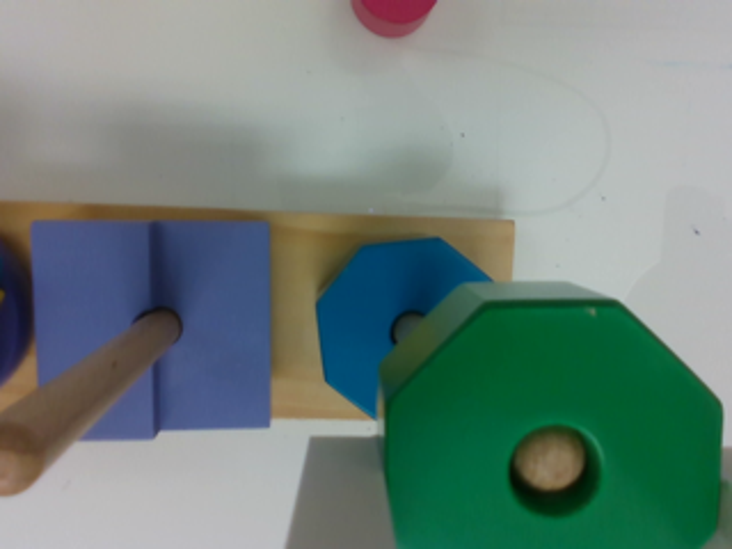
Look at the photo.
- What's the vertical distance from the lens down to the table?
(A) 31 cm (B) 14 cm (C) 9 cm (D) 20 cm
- (A)
